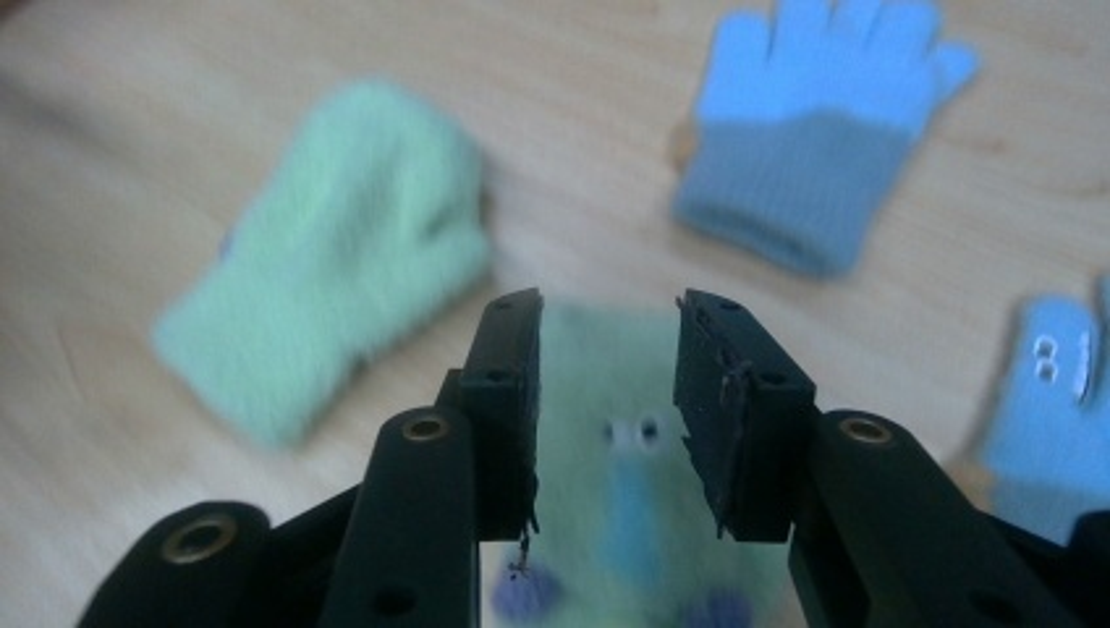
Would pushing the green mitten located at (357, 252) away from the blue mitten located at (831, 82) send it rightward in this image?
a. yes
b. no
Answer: b.
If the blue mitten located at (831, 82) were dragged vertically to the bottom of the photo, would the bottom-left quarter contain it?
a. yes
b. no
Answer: b.
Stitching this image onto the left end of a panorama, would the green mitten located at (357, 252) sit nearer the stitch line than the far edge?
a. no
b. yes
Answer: a.
